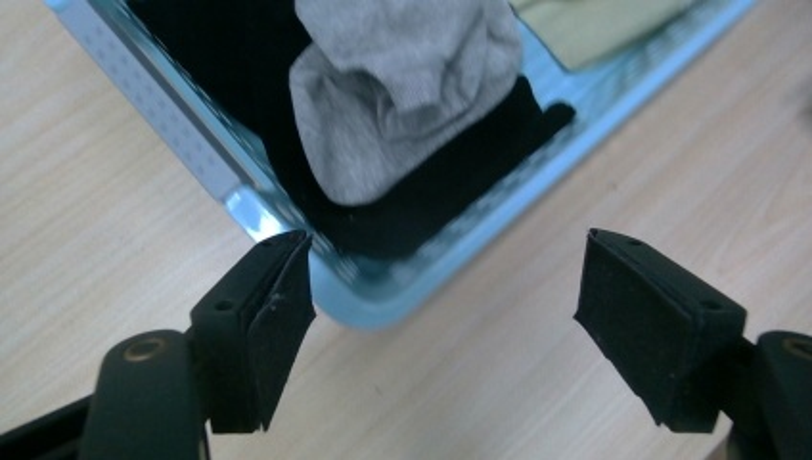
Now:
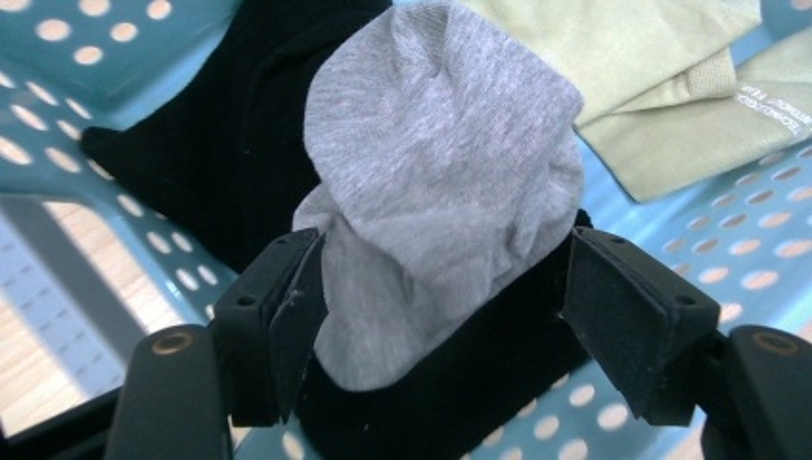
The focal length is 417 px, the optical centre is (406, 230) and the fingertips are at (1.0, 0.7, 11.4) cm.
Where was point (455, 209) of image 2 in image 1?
[413, 52]
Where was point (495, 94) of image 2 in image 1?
out of view
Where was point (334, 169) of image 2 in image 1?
[319, 27]
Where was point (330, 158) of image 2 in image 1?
[315, 20]
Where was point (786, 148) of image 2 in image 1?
[680, 11]
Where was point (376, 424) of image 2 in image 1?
[359, 219]
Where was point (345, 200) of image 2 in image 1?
[329, 45]
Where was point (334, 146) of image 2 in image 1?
[318, 10]
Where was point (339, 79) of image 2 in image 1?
out of view
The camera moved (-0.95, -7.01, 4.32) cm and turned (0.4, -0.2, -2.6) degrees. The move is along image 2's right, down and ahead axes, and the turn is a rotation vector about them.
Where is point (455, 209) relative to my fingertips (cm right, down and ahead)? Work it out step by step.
In image 1: (413, 52)
Lens distortion: small
With the camera's turn undone = (413, 52) rotated by (-0.4, 0.2, 2.6) degrees = (422, 56)
Parallax in y = 56 − 209 = -153 px
Pixels from centre = 56 − 230 = -174 px
Depth = (focal length × move down − pixels from centre × move ahead) ÷ parallax = (417 × (-7.01) − (-174) × 4.32) ÷ (-153) = (-2923.17 − (-751.68)) ÷ (-153) = -2171.49 ÷ (-153) = 14.2 cm
Right of the camera = (x − centre x) × depth ÷ focal length = (455 − 406) × 14.2 ÷ 417 = 1.7 cm
Down from the camera = (y − centre y) × depth ÷ focal length = (209 − 230) × 14.2 ÷ 417 = -0.7 cm
Offset = (right, down, depth) − fingertips = (1.7, -0.7, 14.2) − (1.0, 0.7, 11.4) = (0.7, -1.4, 2.8) cm
Between the fingers? no
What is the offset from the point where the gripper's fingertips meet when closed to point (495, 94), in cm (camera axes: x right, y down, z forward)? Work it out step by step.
In image 1: out of view, so can't triangulate
Depth by eye ≈ 13.5 cm
Right of the camera = (x − centre x) × depth ÷ focal length = (495 − 406) × 13.5 ÷ 417 = 2.9 cm
Down from the camera = (y − centre y) × depth ÷ focal length = (94 − 230) × 13.5 ÷ 417 = -4.4 cm
Offset = (right, down, depth) − fingertips = (2.9, -4.4, 13.5) − (1.0, 0.7, 11.4) = (1.9, -5.1, 2.1) cm
Between the fingers? no
